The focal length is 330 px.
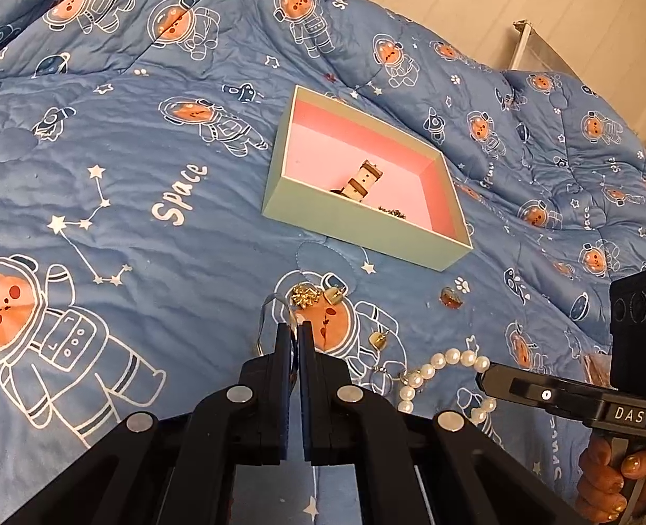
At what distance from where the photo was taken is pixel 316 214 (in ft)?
0.838

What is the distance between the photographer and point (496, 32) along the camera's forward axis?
38.74 inches

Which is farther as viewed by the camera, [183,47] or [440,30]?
[440,30]

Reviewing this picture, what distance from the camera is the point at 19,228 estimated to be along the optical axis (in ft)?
0.431

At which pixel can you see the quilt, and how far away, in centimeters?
(87, 188), 17.6 centimeters

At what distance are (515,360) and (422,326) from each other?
0.463 feet

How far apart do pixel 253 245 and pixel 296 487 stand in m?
0.160

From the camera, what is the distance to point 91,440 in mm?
97

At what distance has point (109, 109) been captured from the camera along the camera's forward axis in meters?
0.231

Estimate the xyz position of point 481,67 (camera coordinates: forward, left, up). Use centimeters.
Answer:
(64.6, -41.9, 48.9)

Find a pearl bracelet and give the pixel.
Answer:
(442, 365)

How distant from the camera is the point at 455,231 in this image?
0.322m

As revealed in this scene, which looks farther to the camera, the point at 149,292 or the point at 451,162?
the point at 451,162

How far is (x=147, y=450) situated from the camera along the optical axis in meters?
0.055

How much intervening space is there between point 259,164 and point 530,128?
74.3 cm

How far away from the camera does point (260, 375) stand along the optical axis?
0.295 ft

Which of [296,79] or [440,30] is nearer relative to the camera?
[296,79]

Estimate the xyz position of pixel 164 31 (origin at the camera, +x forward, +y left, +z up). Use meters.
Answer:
(0.294, 0.195, 0.291)

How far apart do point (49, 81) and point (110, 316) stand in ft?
0.984

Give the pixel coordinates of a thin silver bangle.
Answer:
(262, 316)
